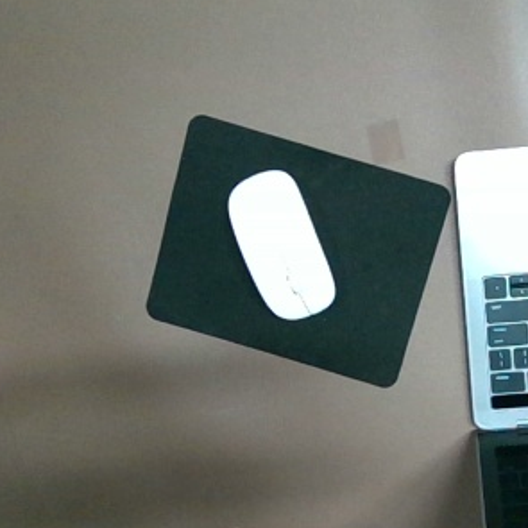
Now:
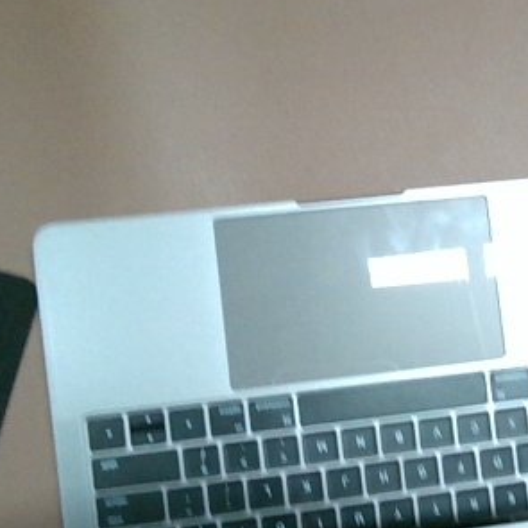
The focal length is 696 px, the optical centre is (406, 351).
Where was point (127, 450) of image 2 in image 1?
[507, 298]
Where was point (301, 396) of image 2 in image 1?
out of view
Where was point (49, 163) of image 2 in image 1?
[459, 108]
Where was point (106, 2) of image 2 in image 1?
out of view
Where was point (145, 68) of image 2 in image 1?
[524, 39]
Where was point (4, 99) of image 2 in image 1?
[431, 63]
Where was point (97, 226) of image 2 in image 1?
[493, 153]
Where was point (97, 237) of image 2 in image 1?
[493, 160]
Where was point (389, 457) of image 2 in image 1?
out of view
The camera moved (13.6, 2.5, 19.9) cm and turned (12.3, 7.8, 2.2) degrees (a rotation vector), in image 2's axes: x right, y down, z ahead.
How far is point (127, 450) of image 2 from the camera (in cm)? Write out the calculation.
Match in image 1: (507, 298)
Lens distortion: small
With the camera's turn undone = (507, 298) rotated by (-12.3, -7.8, -2.2) degrees = (412, 446)
Parallax in x = 412 − 127 = 285 px
Pixels from centre = 412 − 406 = 6 px
Depth = (focal length × move right − pixels from centre × move ahead) / parallax = (696 × 13.6 − 6 × 19.9) / 285 = (9465.6 − 119.4) / 285 = 9346.2 / 285 = 32.8 cm
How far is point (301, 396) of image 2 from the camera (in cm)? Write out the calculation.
Match in image 1: out of view, so can't triangulate
Depth ≈ 33.3 cm
